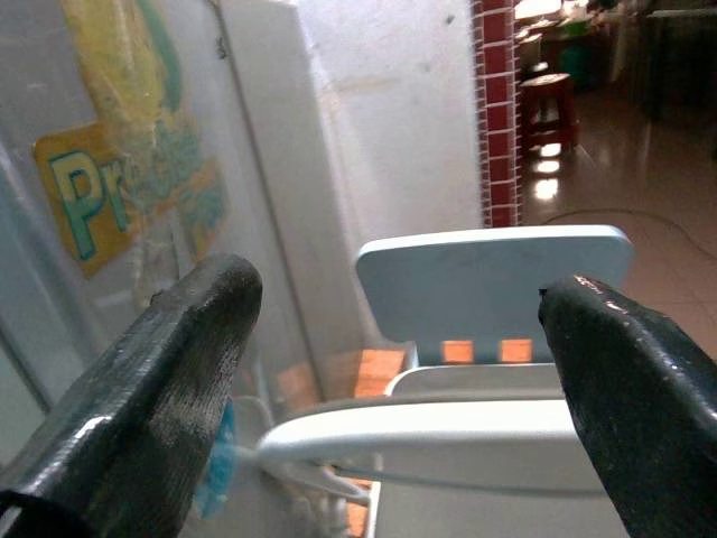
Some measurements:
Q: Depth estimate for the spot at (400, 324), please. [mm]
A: It's roughly 678 mm from the lens.
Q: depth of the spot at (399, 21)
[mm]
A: Depth: 816 mm.
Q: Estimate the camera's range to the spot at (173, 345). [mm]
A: Maybe 65 mm.
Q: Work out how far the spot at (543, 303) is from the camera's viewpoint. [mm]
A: It's about 104 mm away.
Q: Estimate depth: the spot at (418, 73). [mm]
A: Estimated at 841 mm.
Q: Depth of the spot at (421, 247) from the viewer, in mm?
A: Estimated at 593 mm.
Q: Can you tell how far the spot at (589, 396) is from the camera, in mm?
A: Looks like 81 mm.
